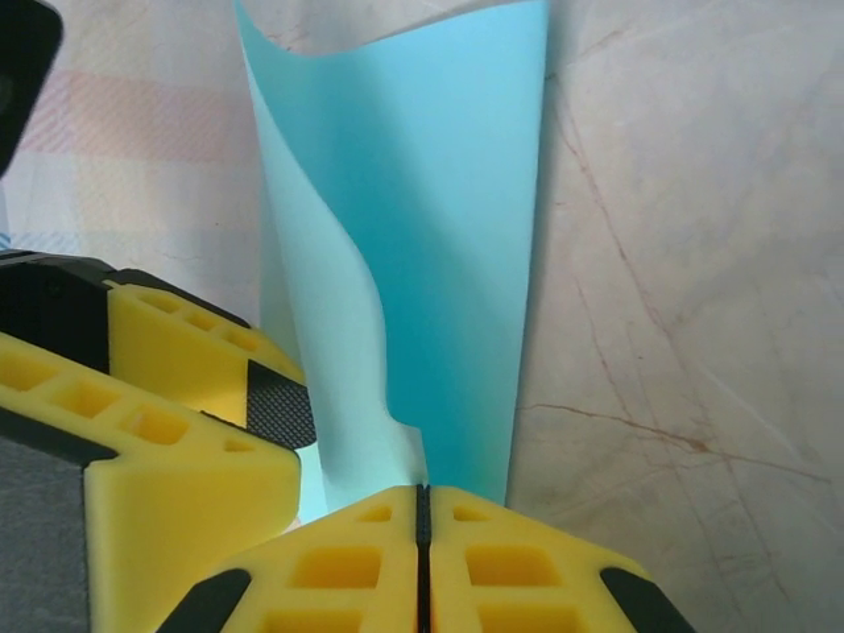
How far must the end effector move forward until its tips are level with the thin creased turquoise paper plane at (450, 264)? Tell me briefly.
2.3 centimeters ahead.
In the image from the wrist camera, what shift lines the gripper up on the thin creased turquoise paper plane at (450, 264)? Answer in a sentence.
Adjust 0.5 centimeters to the right and 3.9 centimeters up.
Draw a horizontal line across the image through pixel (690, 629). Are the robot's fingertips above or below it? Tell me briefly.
In the image, the robot's fingertips are above pixel (690, 629).
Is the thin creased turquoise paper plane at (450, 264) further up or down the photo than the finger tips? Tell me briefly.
The thin creased turquoise paper plane at (450, 264) is further up in the photo.
